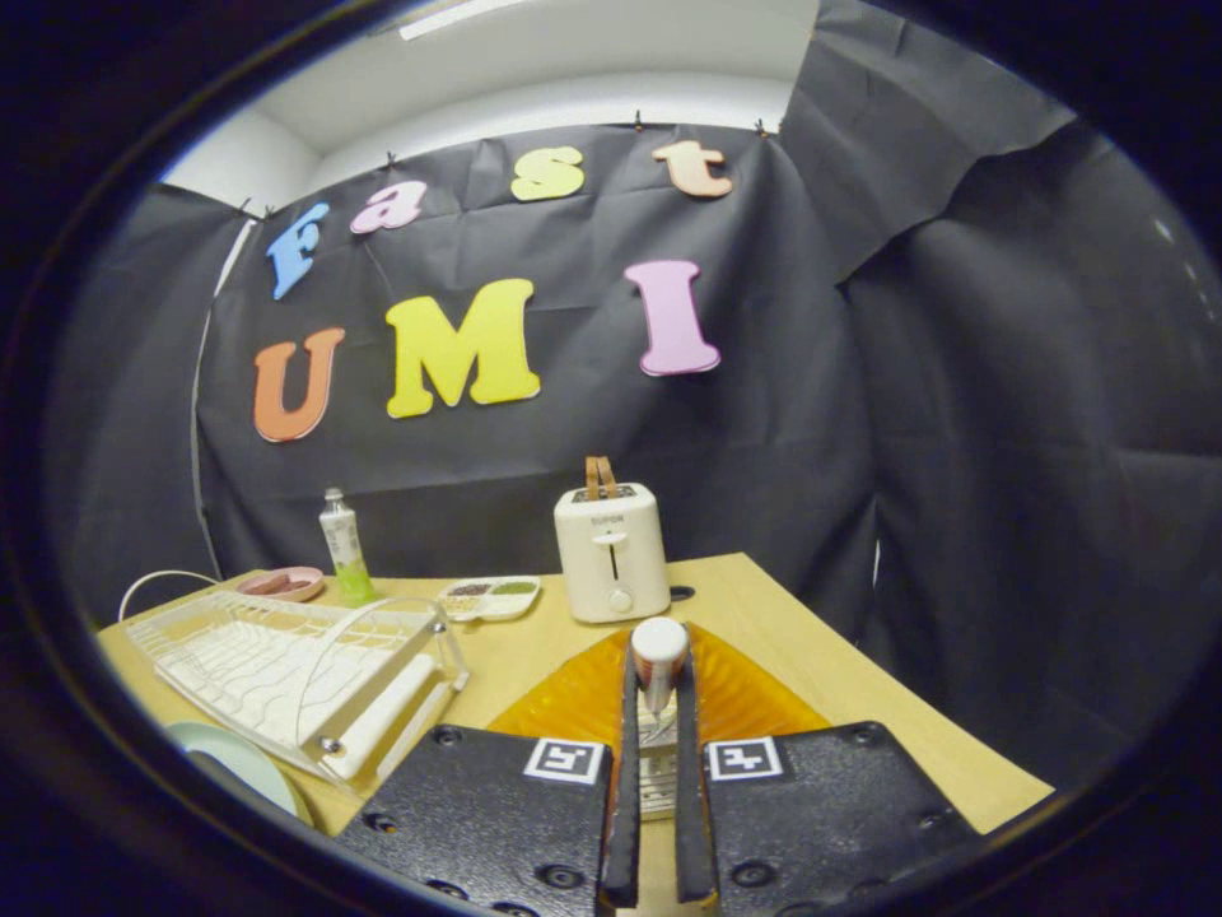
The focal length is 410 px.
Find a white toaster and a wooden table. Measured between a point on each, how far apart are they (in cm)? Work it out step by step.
White toaster: pixel (610, 550), depth ≈ 43.2 cm
Wooden table: pixel (842, 688), depth ≈ 24.5 cm
Difference in the image plane ≈ 21.2 cm
Depth difference = 43.2 - 24.5 = 18.7 cm
Distance = √(difference in the image plane² + depth difference²) = √(21.2² + 18.7²) = 28.3 cm
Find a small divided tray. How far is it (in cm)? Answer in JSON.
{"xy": [489, 596], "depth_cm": 52.9}
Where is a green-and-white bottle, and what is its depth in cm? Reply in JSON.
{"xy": [345, 548], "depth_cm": 48.4}
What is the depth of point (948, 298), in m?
0.49
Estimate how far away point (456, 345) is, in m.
0.74
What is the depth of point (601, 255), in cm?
77.9
